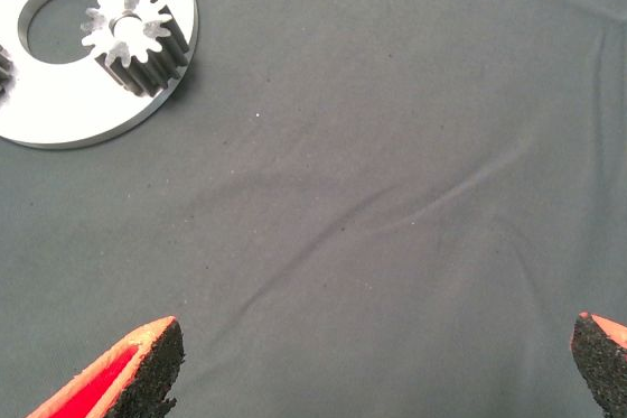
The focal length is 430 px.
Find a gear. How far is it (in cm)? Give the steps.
Position in the image: (139, 44)
Endpoints: (106, 70), (167, 8)
Apparent size = sqrt((167 - 106)^2 + (70 - 8)^2) = 87 px
Actual size ≈ 4.0 cm
Distance from the camera = focal length * actual size / apparent size = 430 * 4.0 / 87 = 19.8 cm
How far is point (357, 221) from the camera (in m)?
0.208
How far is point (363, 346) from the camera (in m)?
0.197
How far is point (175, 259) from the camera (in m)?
0.203
